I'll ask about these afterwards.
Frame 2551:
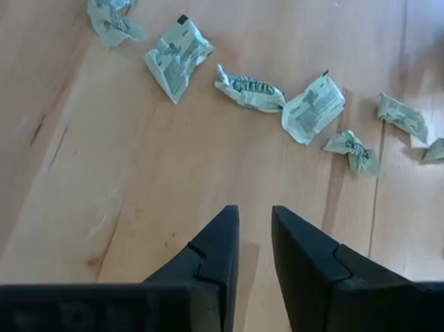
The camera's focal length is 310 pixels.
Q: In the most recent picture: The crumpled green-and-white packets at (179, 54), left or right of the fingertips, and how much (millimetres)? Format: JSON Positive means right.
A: {"right_mm": -44}
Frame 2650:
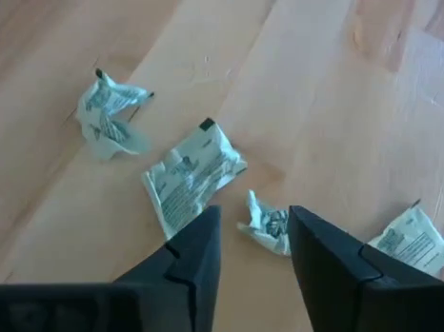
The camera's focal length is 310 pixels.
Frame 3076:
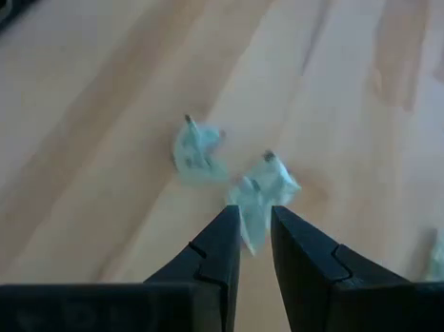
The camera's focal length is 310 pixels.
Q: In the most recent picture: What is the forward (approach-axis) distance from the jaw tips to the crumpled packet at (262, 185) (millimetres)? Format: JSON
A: {"answer_mm": 68}
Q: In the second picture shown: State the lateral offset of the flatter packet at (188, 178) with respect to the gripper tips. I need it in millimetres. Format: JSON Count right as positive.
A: {"right_mm": -29}
